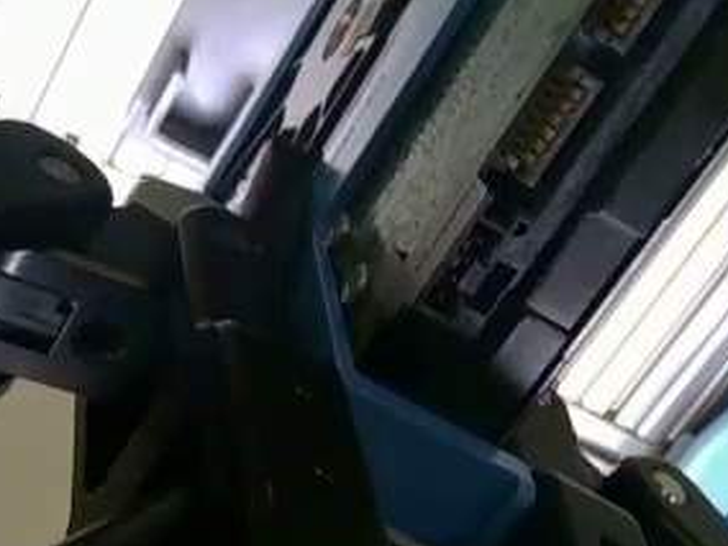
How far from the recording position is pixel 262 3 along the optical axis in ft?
1.44

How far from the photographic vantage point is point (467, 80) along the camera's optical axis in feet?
0.40

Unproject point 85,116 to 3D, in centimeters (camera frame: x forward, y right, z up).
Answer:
(45.7, -12.8, 7.1)

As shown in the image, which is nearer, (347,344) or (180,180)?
(347,344)

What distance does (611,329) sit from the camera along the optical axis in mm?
534

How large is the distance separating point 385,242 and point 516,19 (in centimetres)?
3.0

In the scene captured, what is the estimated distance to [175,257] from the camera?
0.11 metres

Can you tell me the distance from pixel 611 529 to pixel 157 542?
4.6 centimetres

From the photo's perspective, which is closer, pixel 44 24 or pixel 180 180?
pixel 44 24

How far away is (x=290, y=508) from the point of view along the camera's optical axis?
0.08m

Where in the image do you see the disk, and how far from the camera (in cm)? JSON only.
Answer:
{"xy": [595, 3], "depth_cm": 10.8}

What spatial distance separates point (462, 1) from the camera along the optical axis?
0.13m

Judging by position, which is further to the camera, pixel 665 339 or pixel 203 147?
pixel 665 339

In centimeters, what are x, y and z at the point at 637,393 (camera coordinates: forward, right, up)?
(55.1, 14.7, -6.5)

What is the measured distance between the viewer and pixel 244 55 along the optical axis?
447mm

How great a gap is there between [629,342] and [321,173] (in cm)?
42.7

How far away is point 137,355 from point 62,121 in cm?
37.9

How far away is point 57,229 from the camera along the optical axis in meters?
0.10
